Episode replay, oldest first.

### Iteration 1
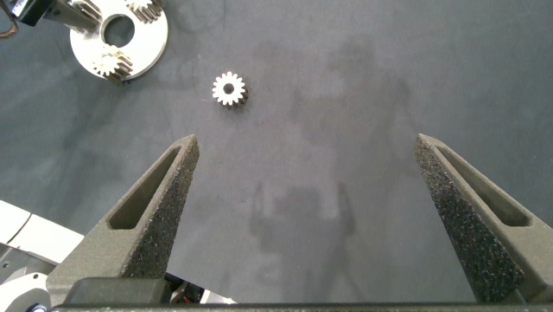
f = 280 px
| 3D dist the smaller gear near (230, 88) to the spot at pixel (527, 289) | 35 cm |
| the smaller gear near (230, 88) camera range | 37 cm |
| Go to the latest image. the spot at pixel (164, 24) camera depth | 39 cm |

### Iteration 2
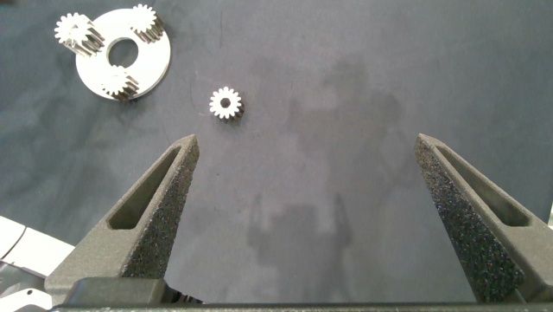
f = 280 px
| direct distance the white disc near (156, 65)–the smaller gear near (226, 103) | 12 cm |
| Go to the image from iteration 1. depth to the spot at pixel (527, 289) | 7 cm |

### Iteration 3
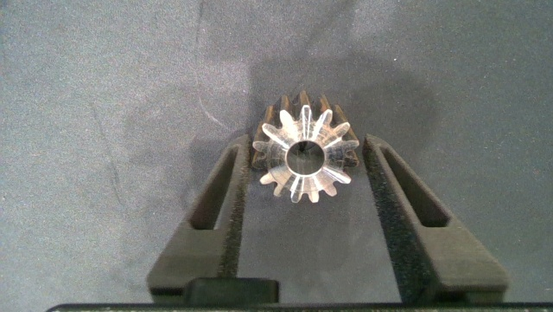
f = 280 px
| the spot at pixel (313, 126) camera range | 10 cm |
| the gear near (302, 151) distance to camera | 11 cm |
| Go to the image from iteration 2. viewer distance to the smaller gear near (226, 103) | 38 cm |
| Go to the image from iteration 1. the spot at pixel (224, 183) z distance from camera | 37 cm |
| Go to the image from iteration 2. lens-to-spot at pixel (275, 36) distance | 41 cm |
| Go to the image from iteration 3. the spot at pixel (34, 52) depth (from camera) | 12 cm |
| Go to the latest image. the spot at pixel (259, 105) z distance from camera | 13 cm |
